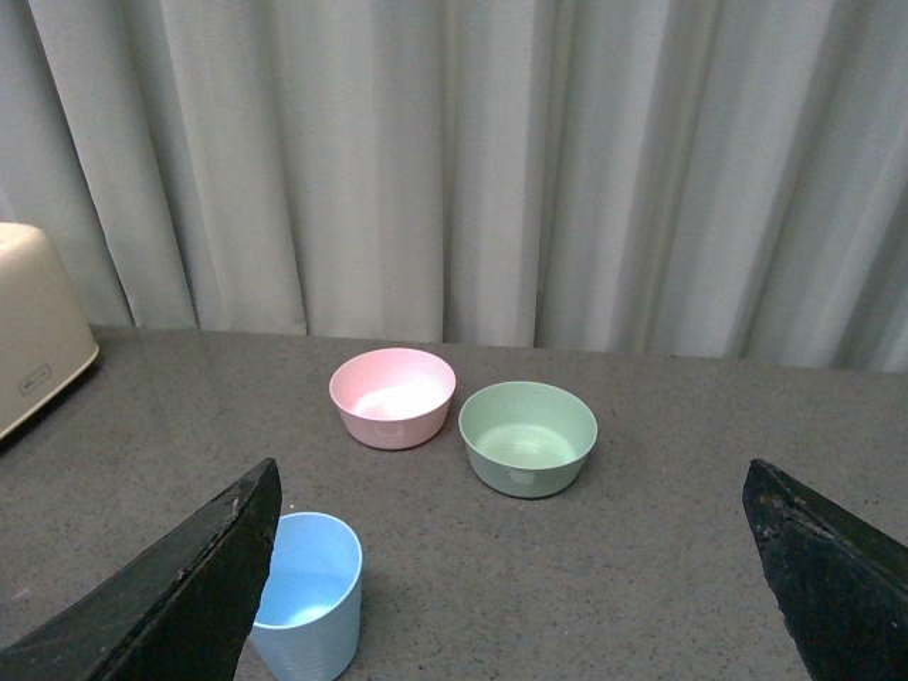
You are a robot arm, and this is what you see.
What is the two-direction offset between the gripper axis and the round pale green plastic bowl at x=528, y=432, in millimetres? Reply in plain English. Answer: Shift 60 mm to the right and 268 mm down.
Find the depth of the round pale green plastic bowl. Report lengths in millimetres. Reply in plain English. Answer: It's roughly 536 mm from the lens.
